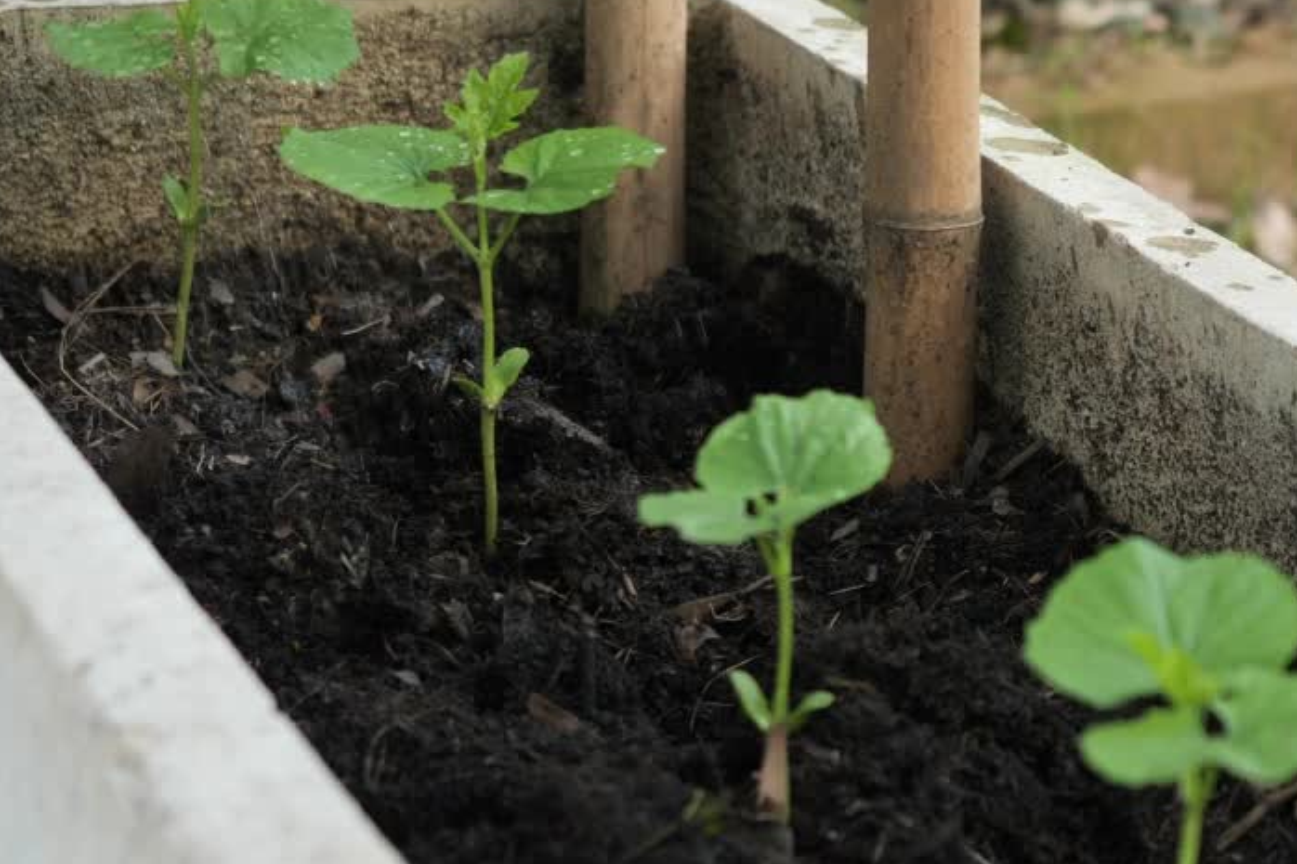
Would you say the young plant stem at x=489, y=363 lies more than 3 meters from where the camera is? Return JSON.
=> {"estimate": false}
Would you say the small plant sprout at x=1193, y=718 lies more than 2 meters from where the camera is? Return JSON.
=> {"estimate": false}
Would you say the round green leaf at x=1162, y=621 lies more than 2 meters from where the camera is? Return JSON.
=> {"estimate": false}
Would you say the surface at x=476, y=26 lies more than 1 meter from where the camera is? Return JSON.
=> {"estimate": true}
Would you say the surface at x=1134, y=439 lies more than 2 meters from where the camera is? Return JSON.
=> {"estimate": false}
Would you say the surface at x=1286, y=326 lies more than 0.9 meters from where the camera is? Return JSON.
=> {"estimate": true}
